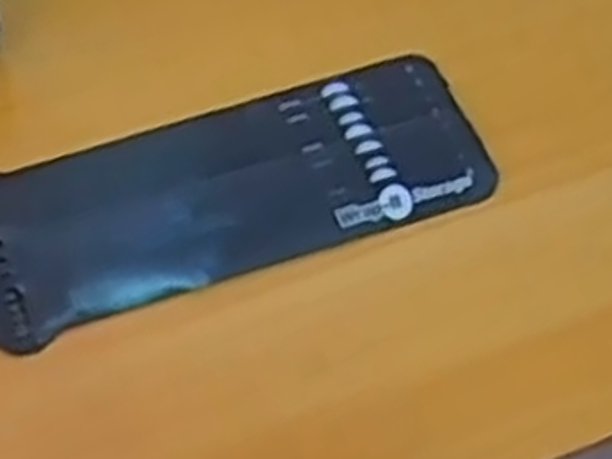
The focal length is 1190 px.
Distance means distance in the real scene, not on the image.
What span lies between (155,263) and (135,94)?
3.04 inches

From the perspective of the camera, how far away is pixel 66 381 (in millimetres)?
415

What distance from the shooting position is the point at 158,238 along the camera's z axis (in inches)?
17.24

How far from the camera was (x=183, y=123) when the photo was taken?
1.520ft

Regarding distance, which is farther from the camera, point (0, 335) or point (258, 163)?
point (258, 163)

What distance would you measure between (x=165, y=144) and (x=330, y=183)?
0.065 metres

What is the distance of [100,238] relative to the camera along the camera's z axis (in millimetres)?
435

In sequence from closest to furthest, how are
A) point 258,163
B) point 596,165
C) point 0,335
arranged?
point 0,335, point 258,163, point 596,165

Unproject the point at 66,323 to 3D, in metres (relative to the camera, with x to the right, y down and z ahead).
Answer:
(-0.085, 0.034, 0.422)

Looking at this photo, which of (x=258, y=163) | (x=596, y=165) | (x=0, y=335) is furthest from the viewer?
(x=596, y=165)

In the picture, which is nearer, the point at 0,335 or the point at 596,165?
the point at 0,335

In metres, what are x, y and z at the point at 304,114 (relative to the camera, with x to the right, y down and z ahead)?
(-0.001, -0.045, 0.470)

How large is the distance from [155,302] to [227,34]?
135 millimetres

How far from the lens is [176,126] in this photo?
0.462 meters

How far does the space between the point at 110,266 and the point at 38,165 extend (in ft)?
0.167

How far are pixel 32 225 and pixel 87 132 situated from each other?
0.152ft

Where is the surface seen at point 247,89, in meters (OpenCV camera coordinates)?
(-0.023, -0.056, 0.473)

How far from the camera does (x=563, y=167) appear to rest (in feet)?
1.665

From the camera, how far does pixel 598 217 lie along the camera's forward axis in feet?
1.631

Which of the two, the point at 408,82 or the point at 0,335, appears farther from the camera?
the point at 408,82

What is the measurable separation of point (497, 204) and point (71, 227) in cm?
17.1

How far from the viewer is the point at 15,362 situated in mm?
413

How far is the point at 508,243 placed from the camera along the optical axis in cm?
48.1
